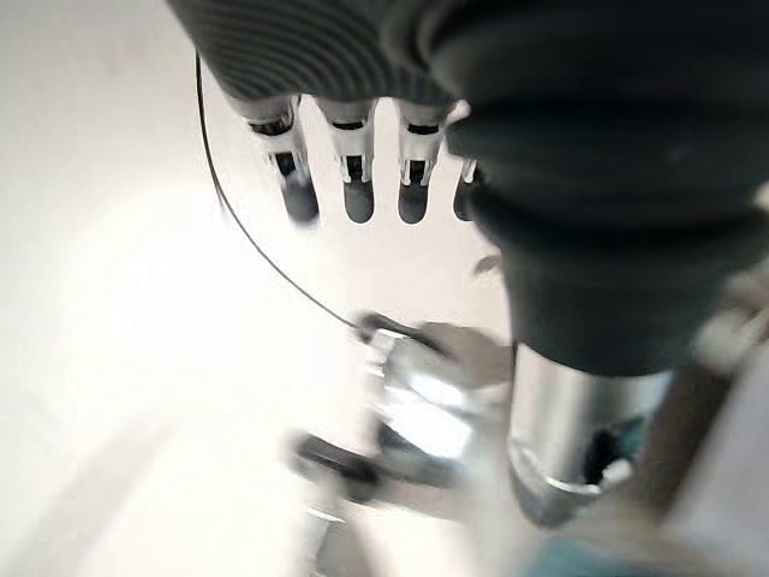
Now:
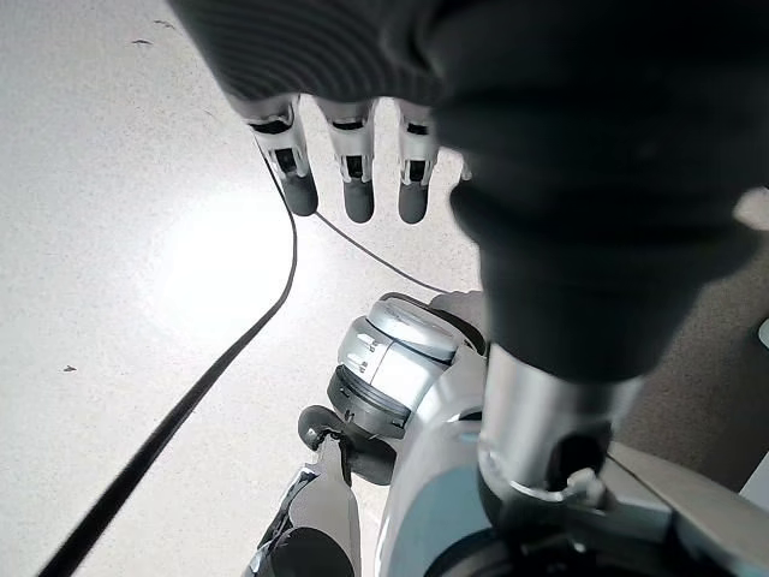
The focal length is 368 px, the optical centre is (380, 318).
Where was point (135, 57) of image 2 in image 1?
[98, 92]
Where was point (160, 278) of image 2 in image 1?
[132, 307]
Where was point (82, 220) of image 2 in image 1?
[46, 253]
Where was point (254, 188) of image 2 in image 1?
[225, 216]
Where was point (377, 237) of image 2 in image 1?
[348, 259]
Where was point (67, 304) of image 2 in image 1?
[32, 339]
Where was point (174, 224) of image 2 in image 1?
[145, 253]
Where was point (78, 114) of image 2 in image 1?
[40, 148]
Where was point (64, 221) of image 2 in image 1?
[26, 255]
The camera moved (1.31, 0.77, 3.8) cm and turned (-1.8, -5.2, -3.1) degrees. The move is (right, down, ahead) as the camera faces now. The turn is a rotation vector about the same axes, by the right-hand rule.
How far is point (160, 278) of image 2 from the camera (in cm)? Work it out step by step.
Match in image 1: (132, 307)
Lens distortion: small
Corrected for the turn = (132, 307) rotated by (1.8, 5.2, 3.1) degrees = (179, 284)
Parallax in x = 179 - 160 = 19 px
Pixels from centre = 179 - 380 = -201 px
Depth = (focal length * move right - pixels from centre * move ahead) / parallax = (368 * 1.31 - (-201) * 3.8) / 19 = (482.08 - (-763.8)) / 19 = 1245.88 / 19 = 65.6 cm
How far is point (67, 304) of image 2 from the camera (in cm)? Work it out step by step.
Match in image 1: (32, 339)
Lens distortion: small
Corrected for the turn = (32, 339) rotated by (1.8, 5.2, 3.1) degrees = (90, 310)
Parallax in x = 90 - 67 = 23 px
Pixels from centre = 90 - 380 = -290 px
Depth = (focal length * move right - pixels from centre * move ahead) / parallax = (368 * 1.31 - (-290) * 3.8) / 23 = (482.08 - (-1102)) / 23 = 1584.08 / 23 = 68.9 cm
